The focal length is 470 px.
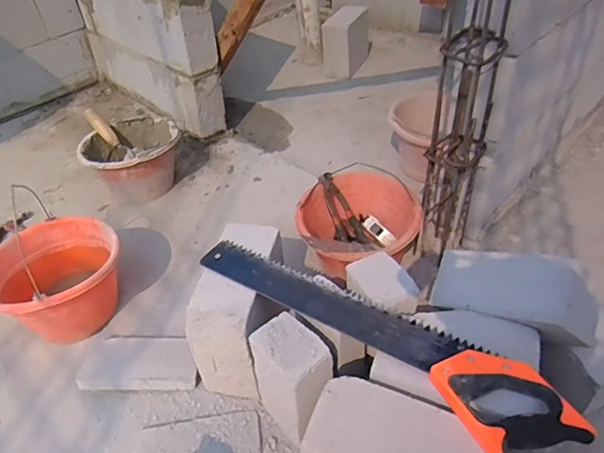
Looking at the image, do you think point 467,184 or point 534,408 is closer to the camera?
point 534,408

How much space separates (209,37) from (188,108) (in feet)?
0.729

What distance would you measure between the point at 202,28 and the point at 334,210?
673 millimetres

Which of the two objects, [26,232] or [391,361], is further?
[26,232]

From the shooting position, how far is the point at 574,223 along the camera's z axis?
1034 mm

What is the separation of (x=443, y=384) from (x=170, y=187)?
0.935 m

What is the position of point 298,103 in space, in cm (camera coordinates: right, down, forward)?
(-1.1, -43.0, 162.7)

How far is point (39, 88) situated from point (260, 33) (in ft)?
3.596

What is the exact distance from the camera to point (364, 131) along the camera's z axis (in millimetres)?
1432

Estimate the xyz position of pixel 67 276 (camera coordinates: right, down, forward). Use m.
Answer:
(-0.490, 0.102, 0.984)

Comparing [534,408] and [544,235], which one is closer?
[534,408]

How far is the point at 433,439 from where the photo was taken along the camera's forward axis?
0.560m

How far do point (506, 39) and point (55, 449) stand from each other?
98.5cm

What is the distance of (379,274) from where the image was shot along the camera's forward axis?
73.6cm

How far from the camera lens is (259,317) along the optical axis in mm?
714

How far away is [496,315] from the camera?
67.7 cm

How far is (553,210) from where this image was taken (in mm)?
1075

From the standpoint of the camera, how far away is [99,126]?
48.42 inches

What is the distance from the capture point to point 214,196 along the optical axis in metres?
1.247

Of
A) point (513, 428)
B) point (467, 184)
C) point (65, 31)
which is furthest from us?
point (65, 31)

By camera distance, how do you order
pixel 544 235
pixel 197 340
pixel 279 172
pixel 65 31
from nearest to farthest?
1. pixel 197 340
2. pixel 544 235
3. pixel 279 172
4. pixel 65 31

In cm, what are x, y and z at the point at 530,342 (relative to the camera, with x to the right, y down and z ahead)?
(30.4, 15.3, 64.6)

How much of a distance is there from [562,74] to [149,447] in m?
1.066
